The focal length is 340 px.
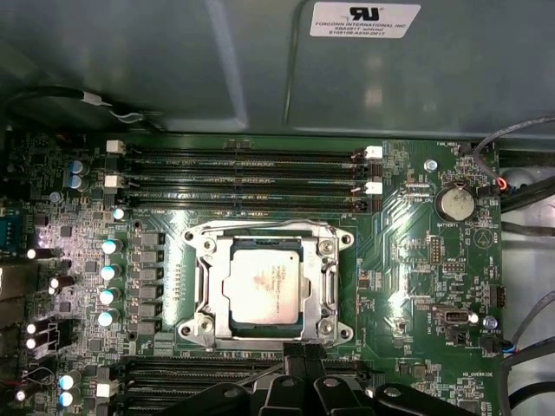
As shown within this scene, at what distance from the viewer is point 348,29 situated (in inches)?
4.19

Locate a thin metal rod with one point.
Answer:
[268, 371]

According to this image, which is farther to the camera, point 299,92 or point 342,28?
point 299,92

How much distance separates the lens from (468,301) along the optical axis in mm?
206

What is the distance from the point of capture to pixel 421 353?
203 mm

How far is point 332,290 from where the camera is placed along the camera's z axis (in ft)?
0.651

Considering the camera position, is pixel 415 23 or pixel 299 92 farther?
pixel 299 92

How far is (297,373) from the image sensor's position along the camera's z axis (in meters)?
0.118

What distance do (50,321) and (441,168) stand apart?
0.251m

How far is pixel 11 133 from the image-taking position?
0.209 metres

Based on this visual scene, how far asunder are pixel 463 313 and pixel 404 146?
0.339 feet

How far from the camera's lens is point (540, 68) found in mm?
126

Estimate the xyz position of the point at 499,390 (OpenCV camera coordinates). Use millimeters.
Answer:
(128, 103, 196)

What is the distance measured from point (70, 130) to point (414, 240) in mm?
218

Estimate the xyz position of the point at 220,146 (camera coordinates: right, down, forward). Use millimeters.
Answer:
(-35, -41, 210)

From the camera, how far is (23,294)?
0.192 metres

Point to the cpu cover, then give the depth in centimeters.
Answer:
[211,287], 19.8 centimeters

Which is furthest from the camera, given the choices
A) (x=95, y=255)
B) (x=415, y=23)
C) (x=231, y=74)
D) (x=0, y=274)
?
(x=95, y=255)

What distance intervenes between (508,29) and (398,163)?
111 millimetres
